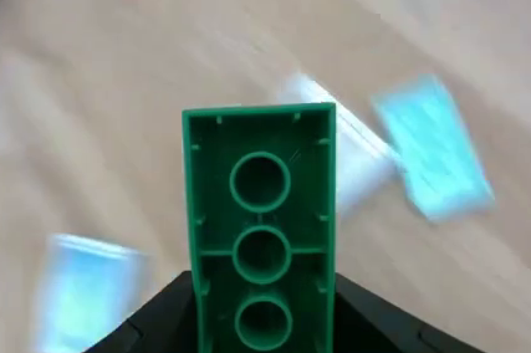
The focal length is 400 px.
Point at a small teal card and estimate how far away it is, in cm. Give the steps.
Pixel: (449, 190)
Edges: (405, 87), (458, 213)
Size in the image = sqrt((458 - 405)^2 + (213 - 87)^2) = 137 px
Physical size ≈ 7.1 cm
Depth = focal length * physical size / size in the image = 400 * 7.1 / 137 = 20.7 cm
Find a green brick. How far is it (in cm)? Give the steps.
Pixel: (266, 188)
Edges: (190, 247), (333, 247)
Size in the image = 333 - 190 = 143 px
Physical size ≈ 3.1 cm
Depth = focal length * physical size / size in the image = 400 * 3.1 / 143 = 8.7 cm
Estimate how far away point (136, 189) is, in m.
0.29
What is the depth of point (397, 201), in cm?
21.5
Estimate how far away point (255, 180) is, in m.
0.09
